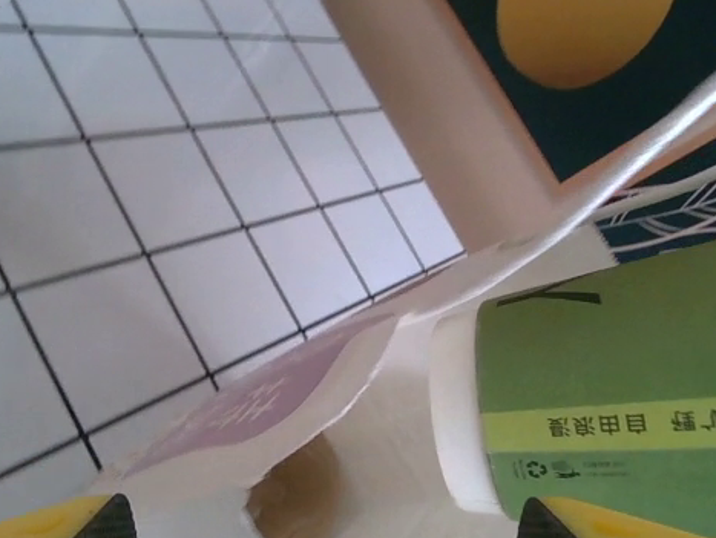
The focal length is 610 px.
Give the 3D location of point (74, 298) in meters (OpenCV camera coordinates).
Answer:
(-0.185, 0.019, 0.384)

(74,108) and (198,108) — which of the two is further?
(198,108)

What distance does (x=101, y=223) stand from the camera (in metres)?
0.42

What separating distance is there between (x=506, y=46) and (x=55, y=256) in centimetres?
54.7

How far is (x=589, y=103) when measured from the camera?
67.7cm

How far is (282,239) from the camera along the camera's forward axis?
535 mm

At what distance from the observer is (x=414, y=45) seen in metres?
0.77

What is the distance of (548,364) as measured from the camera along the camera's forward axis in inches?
6.00

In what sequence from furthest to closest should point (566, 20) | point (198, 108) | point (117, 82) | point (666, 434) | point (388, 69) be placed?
point (388, 69), point (566, 20), point (198, 108), point (117, 82), point (666, 434)

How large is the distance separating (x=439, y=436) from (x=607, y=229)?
0.59 meters

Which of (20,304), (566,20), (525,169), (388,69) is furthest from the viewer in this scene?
(388,69)

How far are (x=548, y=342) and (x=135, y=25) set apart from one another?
509 millimetres

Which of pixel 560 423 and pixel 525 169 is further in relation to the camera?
pixel 525 169

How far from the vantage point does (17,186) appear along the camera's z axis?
393mm

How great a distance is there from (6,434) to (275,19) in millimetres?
529

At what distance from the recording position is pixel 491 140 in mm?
745

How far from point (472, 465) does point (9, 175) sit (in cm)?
37.0

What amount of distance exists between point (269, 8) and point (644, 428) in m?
0.66

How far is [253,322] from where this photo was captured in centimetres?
47.3

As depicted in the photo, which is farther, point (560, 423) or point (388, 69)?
point (388, 69)

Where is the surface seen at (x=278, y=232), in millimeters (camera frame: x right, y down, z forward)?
(-71, -32, 536)

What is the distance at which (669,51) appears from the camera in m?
0.63

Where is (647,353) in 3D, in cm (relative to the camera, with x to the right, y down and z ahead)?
(6.6, 1.9, 14.2)
